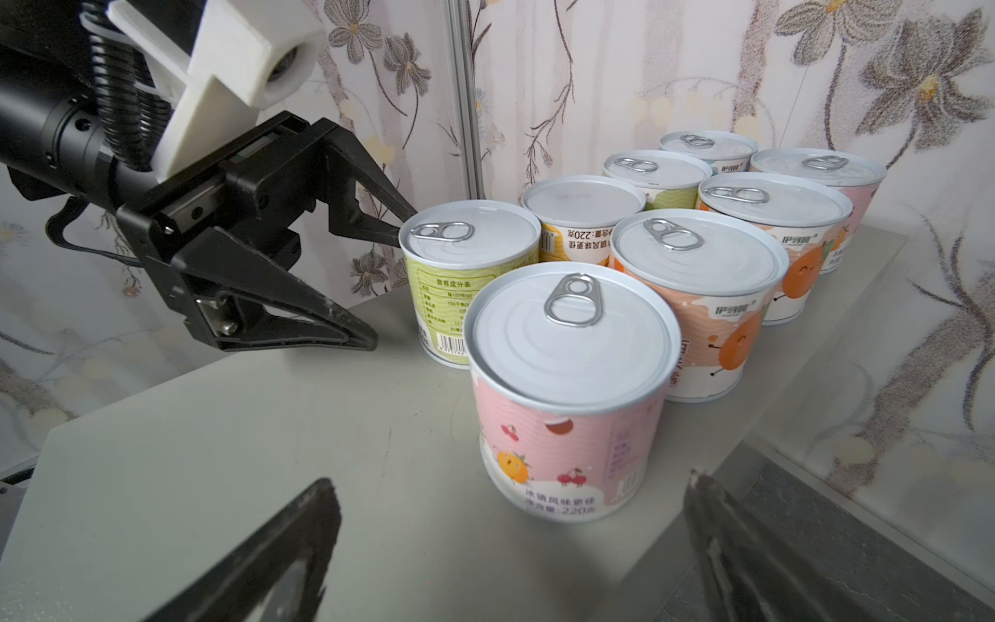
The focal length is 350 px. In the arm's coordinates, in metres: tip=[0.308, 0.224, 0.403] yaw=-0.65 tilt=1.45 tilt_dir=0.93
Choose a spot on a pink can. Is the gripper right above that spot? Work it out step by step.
Pink can: pixel (566, 387)
Going straight down, the gripper lands at: (512, 576)
Error right in the picture ≈ 0.018 m
Error up in the picture ≈ 0.024 m
Picture right, in the arm's axes = (cos(yaw), sin(yaw)) = (cos(-0.65), sin(-0.65)) = (0.796, -0.605)
Picture up, in the arm's axes = (-sin(yaw), cos(yaw)) = (0.605, 0.796)
Move = error right * picture right + error up * picture up = 0.018 * (0.796, -0.605) + 0.024 * (0.605, 0.796) = (0.029, 0.008) m
Goal = tip + move = (0.308, 0.224) + (0.029, 0.008) = (0.337, 0.232) m
Length of the move = sqrt(0.029^2 + 0.008^2) = 0.030 m
Lined up (within 0.02 m)? 0.030 >= 0.02, so no
